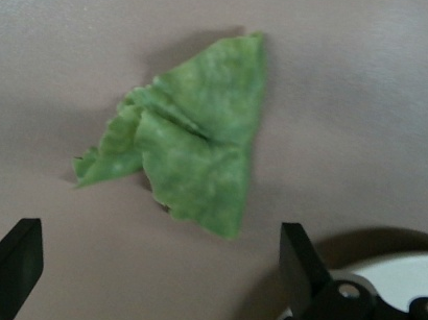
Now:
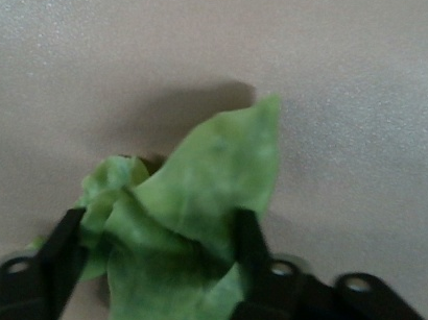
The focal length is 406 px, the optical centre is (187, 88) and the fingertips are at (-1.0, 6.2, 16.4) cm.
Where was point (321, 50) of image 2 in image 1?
[282, 1]
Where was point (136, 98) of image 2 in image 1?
[152, 46]
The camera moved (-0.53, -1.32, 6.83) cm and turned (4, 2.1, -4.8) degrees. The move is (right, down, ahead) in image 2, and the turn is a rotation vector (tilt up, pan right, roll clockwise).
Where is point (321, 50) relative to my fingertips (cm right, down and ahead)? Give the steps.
In image 1: (282, 1)
Lens distortion: small
With the camera's turn undone = (282, 1) rotated by (-4, -2.1, 4.8) degrees = (271, 38)
Parallax in x = 271 - 321 = -50 px
Pixels from centre = 271 - 187 = 84 px
Depth = (focal length * move right - pixels from centre * move ahead) / parallax = (406 * (-0.53) - 84 * 6.83) / (-50) = (-215.18 - 573.72) / (-50) = -788.9 / (-50) = 15.8 cm
Right of the camera = (x - centre x) * depth / focal length = (321 - 187) * 15.8 / 406 = 5.2 cm
Down from the camera = (y - centre y) * depth / focal length = (50 - 88) * 15.8 / 406 = -1.5 cm
From the fingertips = (right, down, depth) - fingertips = (5.2, -1.5, 15.8) - (-1.0, 6.2, 16.4) = (6.2, -7.7, -0.6) cm
Between the fingers? no
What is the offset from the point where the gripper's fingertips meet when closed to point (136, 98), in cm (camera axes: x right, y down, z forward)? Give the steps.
In image 1: (152, 46)
Lens distortion: small
With the camera's turn undone = (152, 46) rotated by (-4, -2.1, 4.8) degrees = (140, 71)
Parallax in y = 71 - 98 = -27 px
Pixels from centre = 71 - 88 = -17 px
Depth = (focal length * move down - pixels from centre * move ahead) / parallax = (406 * (-1.32) - (-17) * 6.83) / (-27) = (-535.92 - (-116.11)) / (-27) = -419.81 / (-27) = 15.5 cm
Right of the camera = (x - centre x) * depth / focal length = (136 - 187) * 15.5 / 406 = -1.9 cm
Down from the camera = (y - centre y) * depth / focal length = (98 - 88) * 15.5 / 406 = 0.4 cm
From the fingertips = (right, down, depth) - fingertips = (-1.9, 0.4, 15.5) - (-1.0, 6.2, 16.4) = (-0.9, -5.8, -0.9) cm
Between the fingers? no
